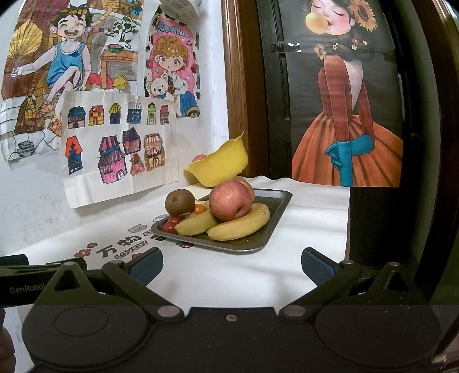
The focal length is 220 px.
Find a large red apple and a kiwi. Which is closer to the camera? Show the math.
Large red apple: at (230, 200), depth ≈ 32.8 cm
Kiwi: at (180, 201), depth ≈ 36.9 cm
Comparison: 32.8 < 36.9
Closer to the camera: large red apple
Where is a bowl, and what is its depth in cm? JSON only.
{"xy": [115, 48], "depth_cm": 39.0}
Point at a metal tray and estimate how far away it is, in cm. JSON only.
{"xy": [231, 246], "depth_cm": 28.8}
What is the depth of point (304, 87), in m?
0.840
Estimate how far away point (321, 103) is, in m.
0.842
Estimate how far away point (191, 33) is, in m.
0.611
